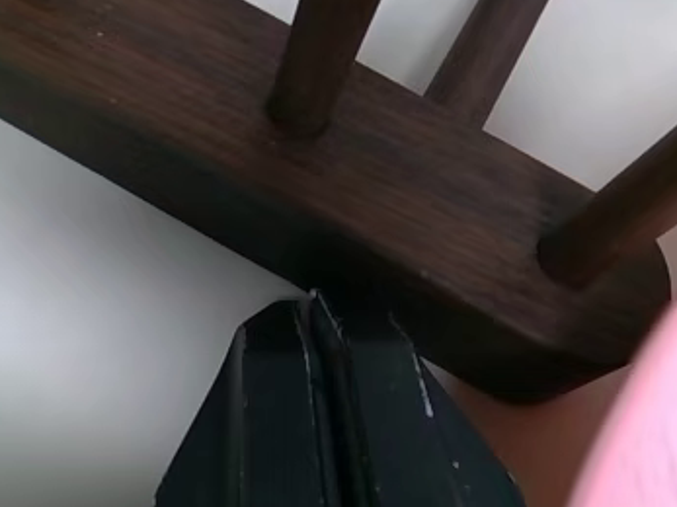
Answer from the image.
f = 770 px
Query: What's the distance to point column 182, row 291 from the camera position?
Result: 10.6 centimetres
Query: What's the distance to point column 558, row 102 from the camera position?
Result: 14.2 centimetres
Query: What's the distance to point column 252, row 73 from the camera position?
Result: 10.0 centimetres
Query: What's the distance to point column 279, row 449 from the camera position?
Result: 6.4 centimetres
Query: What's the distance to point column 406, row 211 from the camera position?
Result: 9.7 centimetres
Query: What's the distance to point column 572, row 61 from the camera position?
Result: 14.8 centimetres
